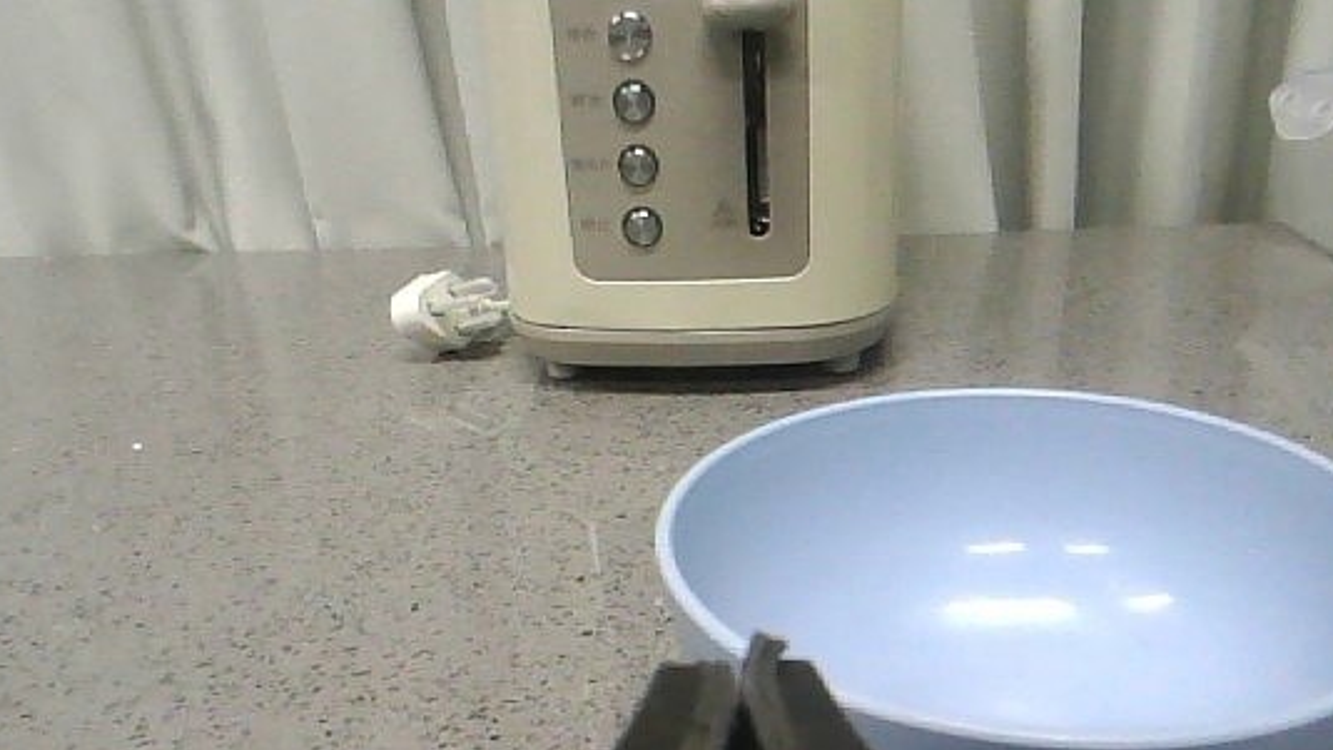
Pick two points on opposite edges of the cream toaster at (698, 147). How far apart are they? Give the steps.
Real size ≈ 13.9 cm
Endpoints: (497, 147), (895, 147)
Size in pixels = 895 - 497 = 398 px
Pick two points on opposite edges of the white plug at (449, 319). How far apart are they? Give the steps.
Real size ≈ 3.3 cm
Endpoints: (442, 270), (454, 351)
Size in pixels = √((454 - 442)² + (351 - 270)²) = 82 px
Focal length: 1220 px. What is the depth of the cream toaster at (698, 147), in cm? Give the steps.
Distance from the camera = focal length × real size / size in pixels = 1220 × 13.9 / 398 = 42.6 cm
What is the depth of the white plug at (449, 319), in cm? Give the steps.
Distance from the camera = focal length × real size / size in pixels = 1220 × 3.3 / 82 = 49.1 cm
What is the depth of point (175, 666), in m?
0.29
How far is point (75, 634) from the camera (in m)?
0.31
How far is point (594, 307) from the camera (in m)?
0.44
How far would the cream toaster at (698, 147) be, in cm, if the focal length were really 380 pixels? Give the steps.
Distance from the camera = focal length × real size / size in pixels = 380 × 13.9 / 398 = 13.3 cm
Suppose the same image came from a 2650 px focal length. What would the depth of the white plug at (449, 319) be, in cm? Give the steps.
Distance from the camera = focal length × real size / size in pixels = 2650 × 3.3 / 82 = 106.6 cm
